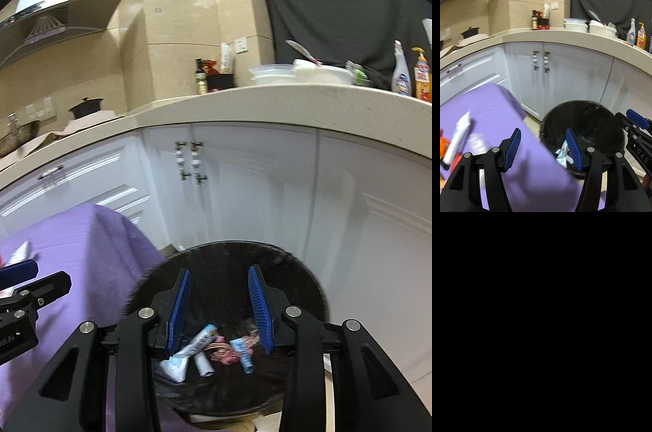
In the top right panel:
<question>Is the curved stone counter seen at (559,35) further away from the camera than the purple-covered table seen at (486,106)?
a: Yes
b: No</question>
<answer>a</answer>
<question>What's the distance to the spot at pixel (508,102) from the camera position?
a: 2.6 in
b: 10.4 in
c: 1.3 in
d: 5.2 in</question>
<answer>b</answer>
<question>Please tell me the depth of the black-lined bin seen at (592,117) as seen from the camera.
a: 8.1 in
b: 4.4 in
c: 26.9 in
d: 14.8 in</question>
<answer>d</answer>
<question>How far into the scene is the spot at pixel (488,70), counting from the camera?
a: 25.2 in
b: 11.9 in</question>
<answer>a</answer>
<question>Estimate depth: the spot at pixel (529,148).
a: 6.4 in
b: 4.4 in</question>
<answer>a</answer>
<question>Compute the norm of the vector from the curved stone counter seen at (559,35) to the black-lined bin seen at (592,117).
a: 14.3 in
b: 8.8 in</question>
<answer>a</answer>
